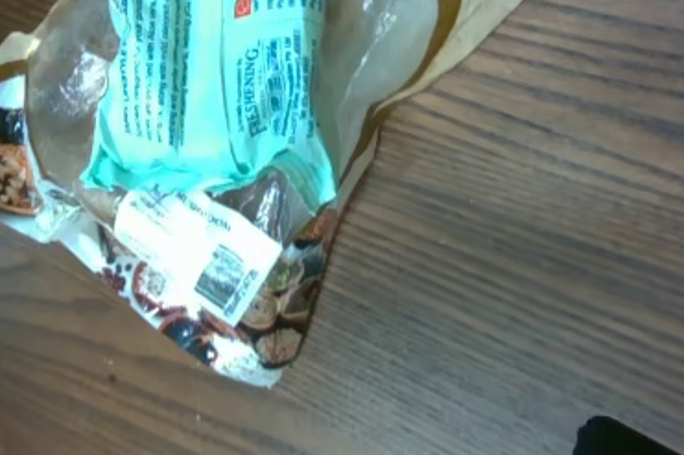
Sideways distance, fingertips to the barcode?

Best guess: 20 mm left.

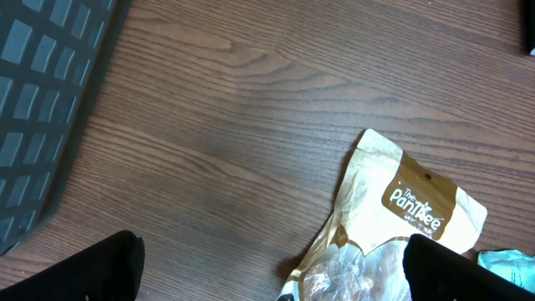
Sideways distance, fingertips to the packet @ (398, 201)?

Best guess: 124 mm right.

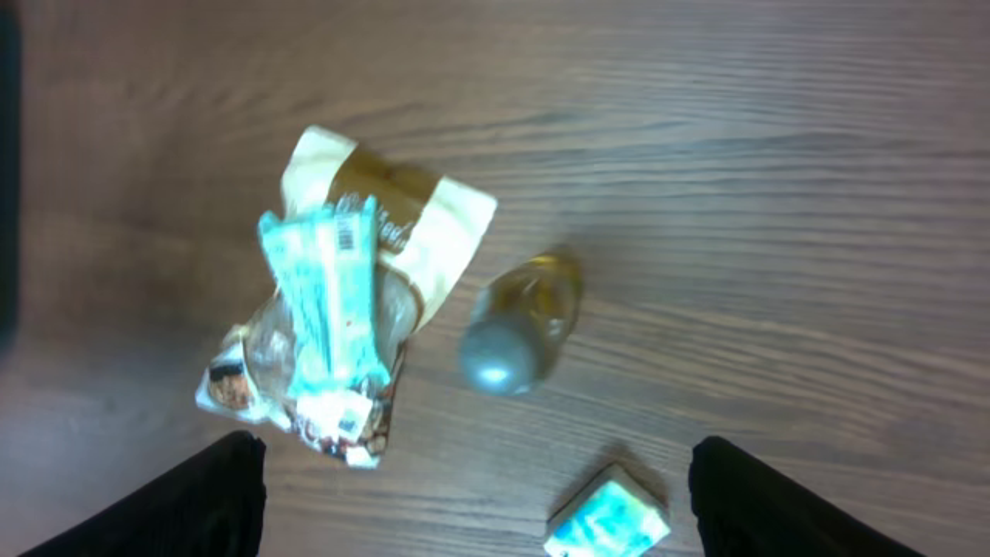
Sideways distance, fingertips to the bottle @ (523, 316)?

Best guess: 13 mm right.

